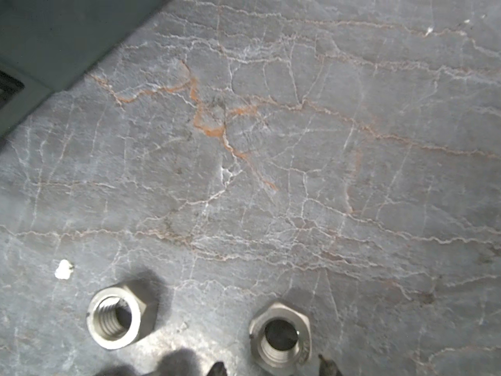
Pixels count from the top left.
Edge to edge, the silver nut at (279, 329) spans three centimetres.
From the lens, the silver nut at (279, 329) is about eleven centimetres away.
